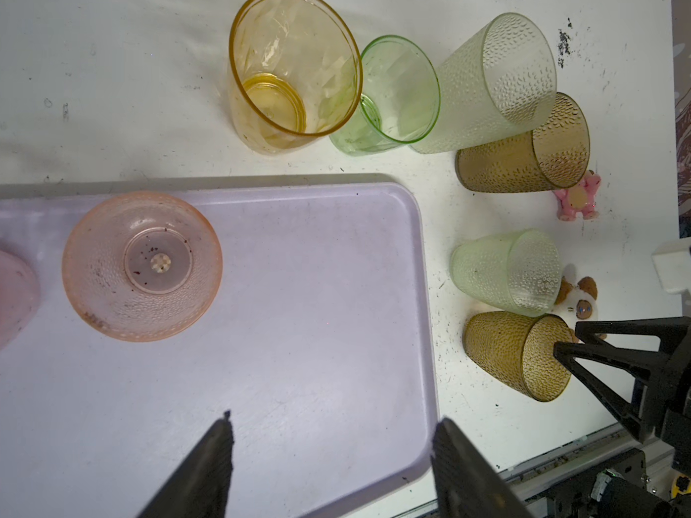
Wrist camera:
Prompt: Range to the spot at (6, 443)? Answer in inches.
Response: ~8.1 inches

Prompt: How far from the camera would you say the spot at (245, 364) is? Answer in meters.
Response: ~0.270 meters

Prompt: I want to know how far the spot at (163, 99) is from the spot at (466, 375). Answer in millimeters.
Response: ~379 millimeters

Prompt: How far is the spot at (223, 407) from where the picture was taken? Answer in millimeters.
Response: ~263 millimeters

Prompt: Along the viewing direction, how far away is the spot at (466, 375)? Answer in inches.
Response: ~14.8 inches

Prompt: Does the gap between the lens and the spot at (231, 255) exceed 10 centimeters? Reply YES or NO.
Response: YES

